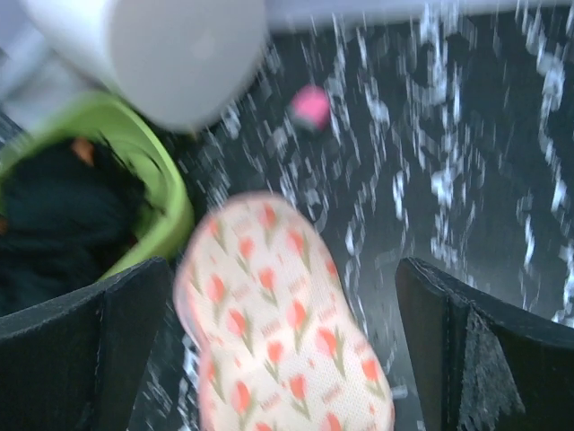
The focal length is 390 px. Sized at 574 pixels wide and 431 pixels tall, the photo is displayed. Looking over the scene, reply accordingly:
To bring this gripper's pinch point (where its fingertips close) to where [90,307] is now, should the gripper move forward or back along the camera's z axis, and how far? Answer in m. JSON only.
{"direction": "back", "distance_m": 0.057}

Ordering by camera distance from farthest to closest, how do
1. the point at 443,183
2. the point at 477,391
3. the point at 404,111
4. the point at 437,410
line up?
the point at 404,111 → the point at 443,183 → the point at 437,410 → the point at 477,391

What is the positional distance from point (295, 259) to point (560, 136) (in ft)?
1.139

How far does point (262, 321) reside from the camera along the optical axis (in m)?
0.425

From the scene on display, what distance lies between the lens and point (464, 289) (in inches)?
4.11

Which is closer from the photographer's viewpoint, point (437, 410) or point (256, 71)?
point (437, 410)

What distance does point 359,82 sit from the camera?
0.551 metres

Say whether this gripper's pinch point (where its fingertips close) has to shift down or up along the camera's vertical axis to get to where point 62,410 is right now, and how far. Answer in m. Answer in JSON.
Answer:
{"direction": "down", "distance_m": 0.021}

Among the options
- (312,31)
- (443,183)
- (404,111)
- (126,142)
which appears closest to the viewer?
(443,183)

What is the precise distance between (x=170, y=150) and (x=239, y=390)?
1.177 feet

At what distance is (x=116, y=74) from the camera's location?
41.9cm

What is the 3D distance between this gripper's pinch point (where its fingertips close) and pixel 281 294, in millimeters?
288

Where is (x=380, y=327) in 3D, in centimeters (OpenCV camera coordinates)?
(10.3, 12.3, 42.2)

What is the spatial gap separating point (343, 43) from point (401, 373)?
0.464 meters

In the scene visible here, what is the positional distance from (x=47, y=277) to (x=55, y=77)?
276 millimetres

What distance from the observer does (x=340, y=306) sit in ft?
1.367

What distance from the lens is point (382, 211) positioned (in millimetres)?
470

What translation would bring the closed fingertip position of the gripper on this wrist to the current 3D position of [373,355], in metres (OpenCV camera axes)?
(0.091, 0.124, 0.242)

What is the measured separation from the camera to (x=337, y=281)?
43.7 centimetres

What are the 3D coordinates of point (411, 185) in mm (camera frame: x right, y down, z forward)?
(153, -37, 473)

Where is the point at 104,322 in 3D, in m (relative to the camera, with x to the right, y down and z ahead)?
(-0.045, 0.027, 0.097)

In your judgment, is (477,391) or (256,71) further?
(256,71)

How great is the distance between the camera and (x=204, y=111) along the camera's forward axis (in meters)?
0.550

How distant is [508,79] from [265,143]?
0.332 meters

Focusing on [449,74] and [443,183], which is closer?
[443,183]

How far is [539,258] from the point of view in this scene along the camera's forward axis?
1.329 ft

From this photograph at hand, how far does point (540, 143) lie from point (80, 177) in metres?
0.553
